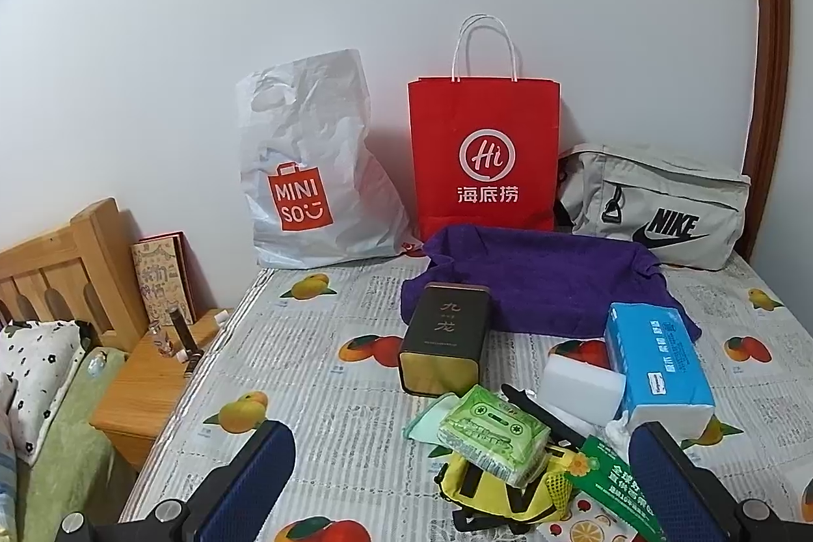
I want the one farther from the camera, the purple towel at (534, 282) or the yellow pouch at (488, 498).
the purple towel

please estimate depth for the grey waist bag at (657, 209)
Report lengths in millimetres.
584 mm

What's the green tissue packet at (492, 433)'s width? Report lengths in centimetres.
5.5 cm

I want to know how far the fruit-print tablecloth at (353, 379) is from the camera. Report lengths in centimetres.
43.2 cm

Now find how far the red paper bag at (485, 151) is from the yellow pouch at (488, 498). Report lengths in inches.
19.2 in

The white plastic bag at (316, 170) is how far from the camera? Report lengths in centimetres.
49.6 cm

